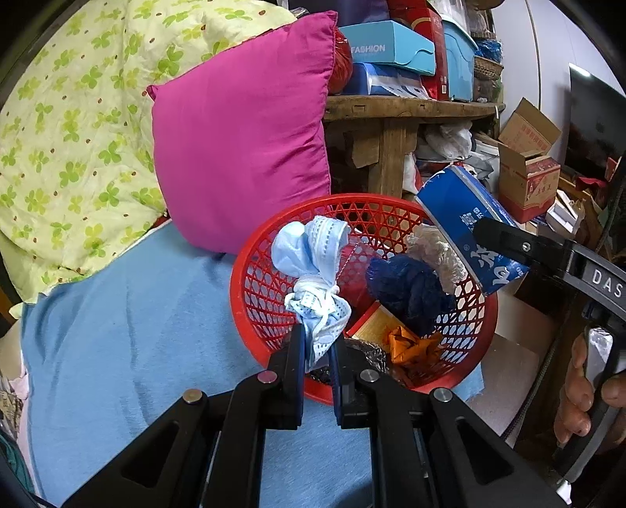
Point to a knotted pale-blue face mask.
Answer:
[313, 281]

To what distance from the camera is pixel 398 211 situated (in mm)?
281

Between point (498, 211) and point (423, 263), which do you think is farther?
point (423, 263)

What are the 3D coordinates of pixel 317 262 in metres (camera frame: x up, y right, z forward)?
(0.003, 0.002, 0.113)

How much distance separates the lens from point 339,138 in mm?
429

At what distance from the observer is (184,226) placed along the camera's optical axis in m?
0.41

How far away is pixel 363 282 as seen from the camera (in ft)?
0.87

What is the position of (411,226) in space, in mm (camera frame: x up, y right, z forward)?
(51, 121, 272)

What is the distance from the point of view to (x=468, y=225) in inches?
5.18

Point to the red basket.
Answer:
[250,289]

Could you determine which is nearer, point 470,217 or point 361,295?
point 470,217

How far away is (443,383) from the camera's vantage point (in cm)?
12.4

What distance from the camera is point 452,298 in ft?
0.71

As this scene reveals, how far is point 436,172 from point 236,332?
1.14 metres

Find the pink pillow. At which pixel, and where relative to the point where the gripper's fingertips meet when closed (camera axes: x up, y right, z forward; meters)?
(239, 149), offset (0.183, -0.091, 0.132)

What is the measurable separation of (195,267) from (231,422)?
1.435 feet

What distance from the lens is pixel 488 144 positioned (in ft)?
3.68

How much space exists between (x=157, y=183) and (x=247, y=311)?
800mm

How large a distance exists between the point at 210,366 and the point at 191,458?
27.9cm

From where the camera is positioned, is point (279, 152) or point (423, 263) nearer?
point (423, 263)
